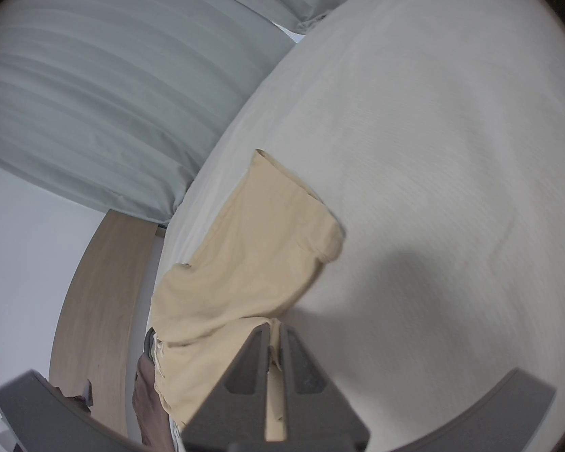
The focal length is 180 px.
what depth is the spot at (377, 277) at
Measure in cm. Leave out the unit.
9.6

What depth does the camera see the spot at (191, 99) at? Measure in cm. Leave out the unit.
71.5

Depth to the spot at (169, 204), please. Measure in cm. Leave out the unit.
108.2

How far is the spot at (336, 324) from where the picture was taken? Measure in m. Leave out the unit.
0.103

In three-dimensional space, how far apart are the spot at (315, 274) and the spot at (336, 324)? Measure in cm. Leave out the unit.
3.9

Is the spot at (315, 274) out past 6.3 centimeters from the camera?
Yes.

